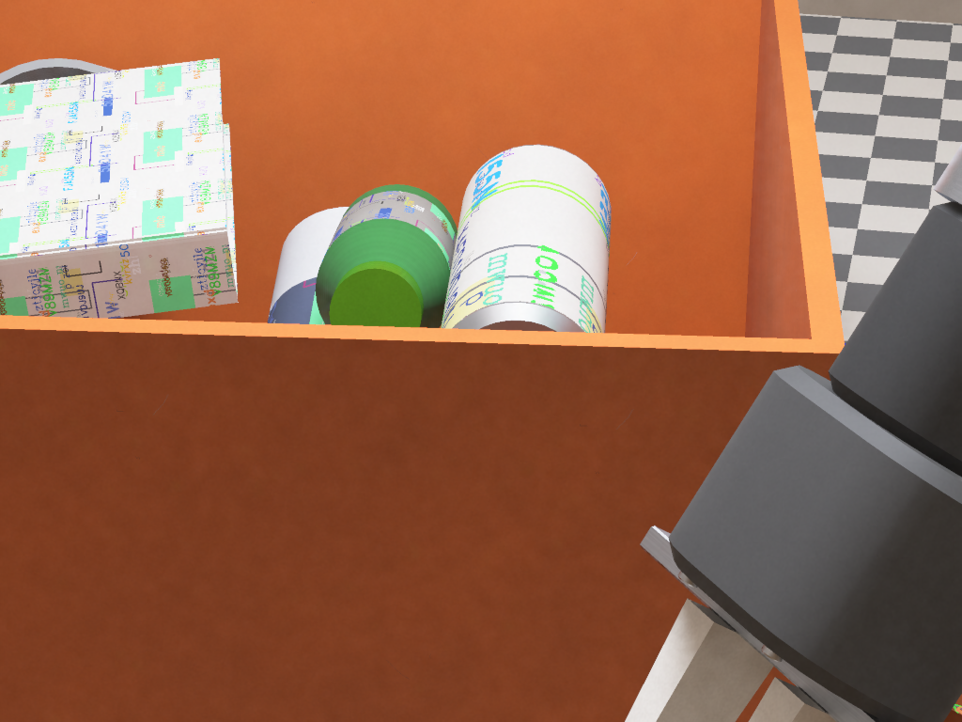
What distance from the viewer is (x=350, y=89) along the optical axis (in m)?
1.092

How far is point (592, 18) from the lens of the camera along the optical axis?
3.522 ft

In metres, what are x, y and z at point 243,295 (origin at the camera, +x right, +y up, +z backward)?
(-0.098, 0.027, -1.133)

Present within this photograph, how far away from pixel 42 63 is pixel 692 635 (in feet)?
1.535

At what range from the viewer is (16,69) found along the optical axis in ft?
3.241

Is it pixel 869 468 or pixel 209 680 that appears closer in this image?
pixel 869 468

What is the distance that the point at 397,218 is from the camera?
0.935m

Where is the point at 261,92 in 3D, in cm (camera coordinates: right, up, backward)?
(-8.7, 10.7, -109.5)

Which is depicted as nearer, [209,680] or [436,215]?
[209,680]

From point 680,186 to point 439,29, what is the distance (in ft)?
0.380

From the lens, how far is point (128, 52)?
3.581 feet

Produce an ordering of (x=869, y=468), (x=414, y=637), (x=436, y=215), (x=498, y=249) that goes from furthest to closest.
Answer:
(x=436, y=215) > (x=498, y=249) > (x=414, y=637) > (x=869, y=468)

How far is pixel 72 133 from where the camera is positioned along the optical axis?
36.06 inches

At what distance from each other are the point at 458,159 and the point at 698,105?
9.8 centimetres

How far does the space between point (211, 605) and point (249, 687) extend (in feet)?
0.089

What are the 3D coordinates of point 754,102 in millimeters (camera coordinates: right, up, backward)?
(108, 102, -1084)

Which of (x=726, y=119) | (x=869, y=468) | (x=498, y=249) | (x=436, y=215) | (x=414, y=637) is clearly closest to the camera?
(x=869, y=468)

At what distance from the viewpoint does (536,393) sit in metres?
0.709

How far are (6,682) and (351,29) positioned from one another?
0.400 m

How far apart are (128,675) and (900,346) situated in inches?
10.85

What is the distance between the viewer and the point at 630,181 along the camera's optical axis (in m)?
1.102

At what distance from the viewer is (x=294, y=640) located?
0.745m
